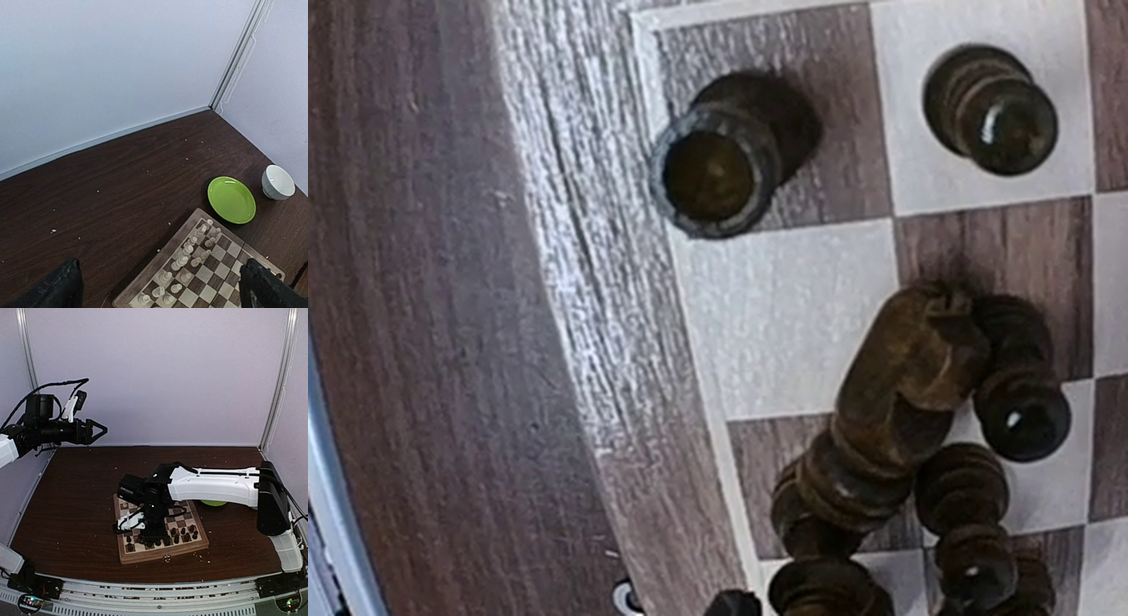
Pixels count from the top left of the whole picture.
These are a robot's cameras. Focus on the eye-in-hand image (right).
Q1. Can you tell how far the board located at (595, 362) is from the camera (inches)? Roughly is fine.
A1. 5 inches.

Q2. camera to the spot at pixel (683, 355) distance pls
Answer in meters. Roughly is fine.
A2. 0.12 meters.

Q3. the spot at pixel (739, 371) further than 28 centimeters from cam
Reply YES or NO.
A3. NO.

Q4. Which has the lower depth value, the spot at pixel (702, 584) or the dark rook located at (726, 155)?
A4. The dark rook located at (726, 155).

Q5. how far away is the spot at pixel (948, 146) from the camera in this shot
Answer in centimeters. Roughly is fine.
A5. 9 centimeters.

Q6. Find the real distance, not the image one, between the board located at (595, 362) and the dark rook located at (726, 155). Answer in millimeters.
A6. 57 millimeters.

